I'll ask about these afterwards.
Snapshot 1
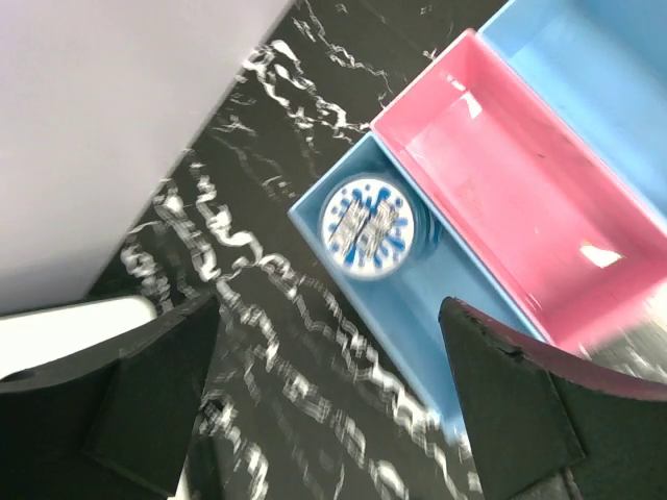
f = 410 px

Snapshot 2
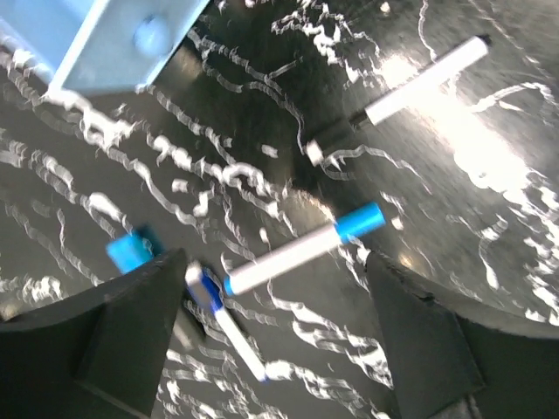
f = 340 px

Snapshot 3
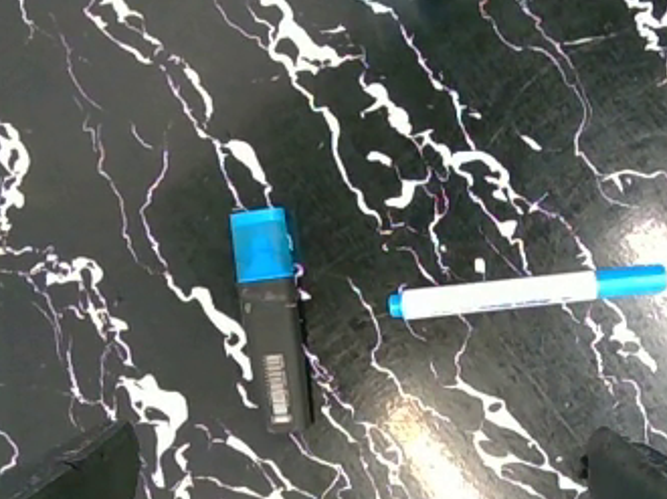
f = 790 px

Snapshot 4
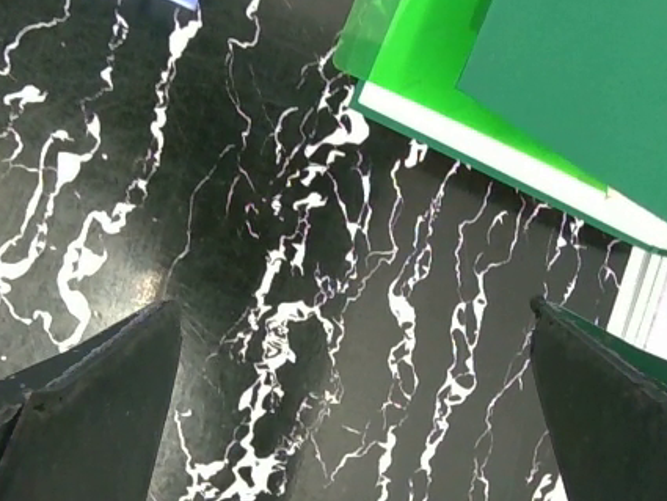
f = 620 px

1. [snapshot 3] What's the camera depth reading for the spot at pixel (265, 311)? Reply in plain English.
The depth of the spot at pixel (265, 311) is 37 cm.
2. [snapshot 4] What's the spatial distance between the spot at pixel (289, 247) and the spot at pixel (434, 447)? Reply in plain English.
The distance from the spot at pixel (289, 247) to the spot at pixel (434, 447) is 19 cm.
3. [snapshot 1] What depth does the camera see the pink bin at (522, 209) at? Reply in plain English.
The distance between the lens and the pink bin at (522, 209) is 27 cm.
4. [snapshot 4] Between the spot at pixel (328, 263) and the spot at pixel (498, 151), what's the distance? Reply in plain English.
From the spot at pixel (328, 263) to the spot at pixel (498, 151) it is 15 cm.
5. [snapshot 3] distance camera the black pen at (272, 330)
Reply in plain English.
The black pen at (272, 330) has a depth from the camera of 37 cm.
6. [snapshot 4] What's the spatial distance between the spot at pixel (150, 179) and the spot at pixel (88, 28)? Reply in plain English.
The vector from the spot at pixel (150, 179) to the spot at pixel (88, 28) has a length of 10 cm.
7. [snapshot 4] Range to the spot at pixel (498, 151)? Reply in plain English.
The depth of the spot at pixel (498, 151) is 46 cm.
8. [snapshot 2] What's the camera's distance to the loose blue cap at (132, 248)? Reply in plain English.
The depth of the loose blue cap at (132, 248) is 25 cm.
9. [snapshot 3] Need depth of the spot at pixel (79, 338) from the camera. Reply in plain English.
The spot at pixel (79, 338) sits 41 cm from the camera.
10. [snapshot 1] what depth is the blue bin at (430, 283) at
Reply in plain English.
The distance from the camera to the blue bin at (430, 283) comes out to 30 cm.
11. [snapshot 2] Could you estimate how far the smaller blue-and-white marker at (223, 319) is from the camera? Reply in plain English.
From the look of it, the smaller blue-and-white marker at (223, 319) is 26 cm from the camera.
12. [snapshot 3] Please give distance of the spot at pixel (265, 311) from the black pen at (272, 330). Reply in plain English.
In the real scene, the spot at pixel (265, 311) and the black pen at (272, 330) are separated by 1 cm, point to point.
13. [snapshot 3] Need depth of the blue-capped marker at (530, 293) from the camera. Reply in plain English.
Measured from the camera, the blue-capped marker at (530, 293) is 35 cm away.
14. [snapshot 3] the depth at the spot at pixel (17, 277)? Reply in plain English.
The spot at pixel (17, 277) appears at a camera distance of 41 cm.
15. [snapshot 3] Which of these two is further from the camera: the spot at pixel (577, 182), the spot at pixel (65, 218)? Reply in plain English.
Between the spot at pixel (577, 182) and the spot at pixel (65, 218), the more distant from the lens is the spot at pixel (65, 218).
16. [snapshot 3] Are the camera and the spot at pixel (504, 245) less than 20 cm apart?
No
